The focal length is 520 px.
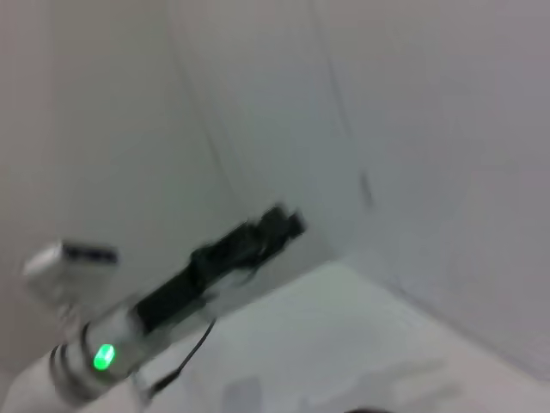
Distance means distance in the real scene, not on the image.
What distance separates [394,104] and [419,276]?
0.783 ft

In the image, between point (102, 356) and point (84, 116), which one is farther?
point (84, 116)

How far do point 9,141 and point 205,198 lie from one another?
1.294 ft

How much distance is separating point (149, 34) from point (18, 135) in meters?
0.31

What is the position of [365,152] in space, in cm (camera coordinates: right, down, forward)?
(10.5, -6.8, 64.5)

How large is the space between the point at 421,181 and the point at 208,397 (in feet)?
1.39

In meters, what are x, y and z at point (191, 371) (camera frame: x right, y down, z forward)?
(-0.139, 0.253, 0.811)

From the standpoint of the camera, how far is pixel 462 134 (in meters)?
0.47

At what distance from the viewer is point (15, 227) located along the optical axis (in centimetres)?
105.0

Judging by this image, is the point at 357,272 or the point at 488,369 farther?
the point at 357,272

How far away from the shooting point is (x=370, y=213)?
2.334 feet

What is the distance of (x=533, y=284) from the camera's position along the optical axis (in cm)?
47.4

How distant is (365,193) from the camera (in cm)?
69.6

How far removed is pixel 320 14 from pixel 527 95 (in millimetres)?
290

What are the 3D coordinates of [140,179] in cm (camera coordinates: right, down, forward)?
(-29.4, -5.9, 109.3)

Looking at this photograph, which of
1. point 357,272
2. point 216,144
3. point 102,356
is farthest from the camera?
point 216,144

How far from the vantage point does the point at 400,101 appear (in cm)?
53.3

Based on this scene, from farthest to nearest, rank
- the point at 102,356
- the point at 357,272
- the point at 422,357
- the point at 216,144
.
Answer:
the point at 216,144, the point at 357,272, the point at 422,357, the point at 102,356

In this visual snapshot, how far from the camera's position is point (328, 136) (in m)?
0.71

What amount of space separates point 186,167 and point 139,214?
142mm

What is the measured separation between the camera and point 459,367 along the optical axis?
0.60 meters

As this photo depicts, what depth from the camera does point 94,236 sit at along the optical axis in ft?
3.62
